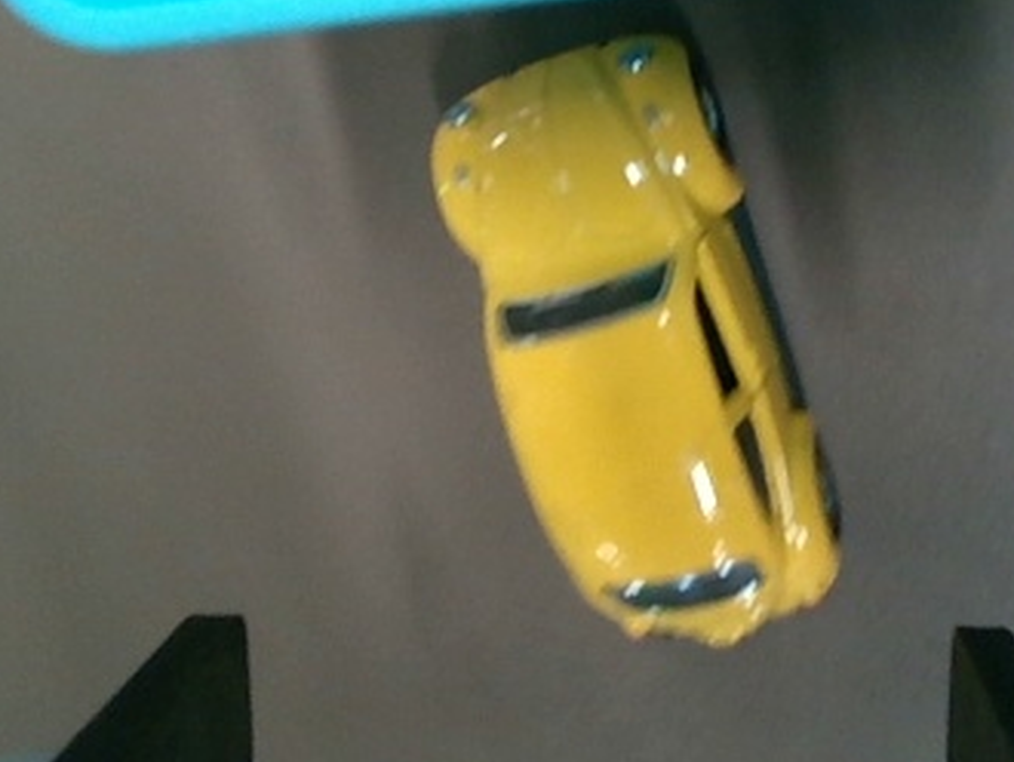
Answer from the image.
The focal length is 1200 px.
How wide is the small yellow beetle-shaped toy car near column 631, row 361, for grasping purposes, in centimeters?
Probably around 4.8 cm.
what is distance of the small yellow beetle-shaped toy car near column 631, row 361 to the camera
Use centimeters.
About 18.7 cm from the camera.
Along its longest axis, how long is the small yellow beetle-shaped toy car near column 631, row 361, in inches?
Roughly 4.1 in at its longest.
